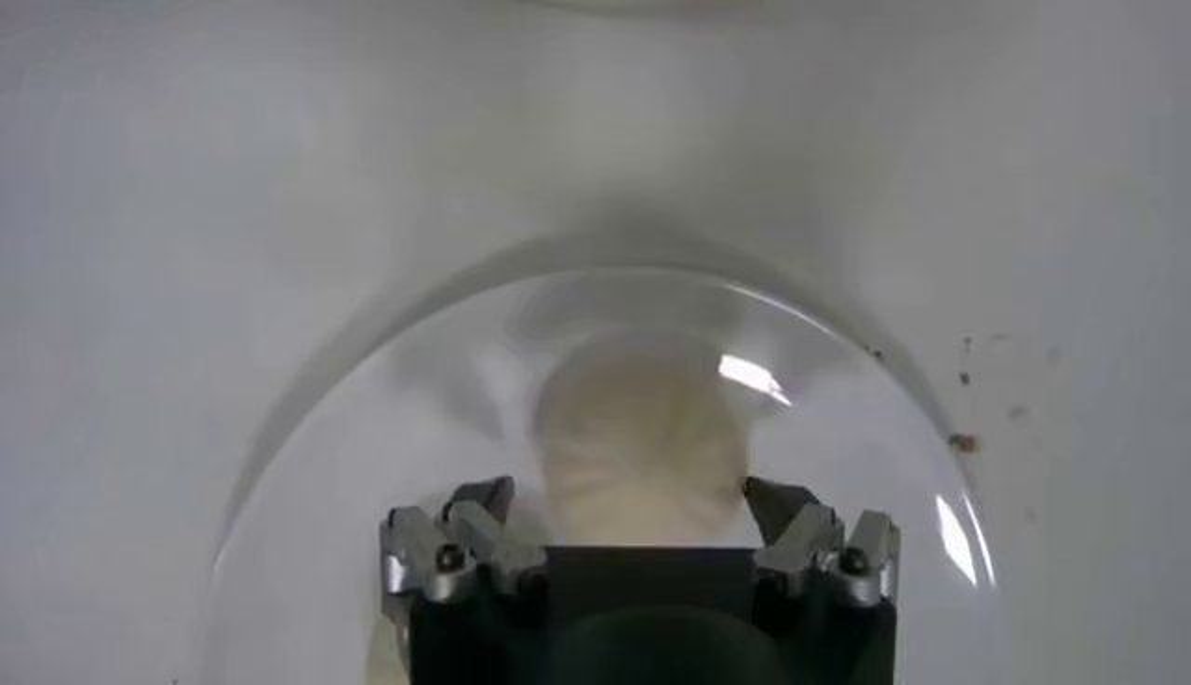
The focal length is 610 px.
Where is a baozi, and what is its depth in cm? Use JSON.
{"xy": [642, 447], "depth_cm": 24.8}
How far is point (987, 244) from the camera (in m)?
0.277
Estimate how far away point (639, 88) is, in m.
0.259
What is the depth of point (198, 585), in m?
0.231
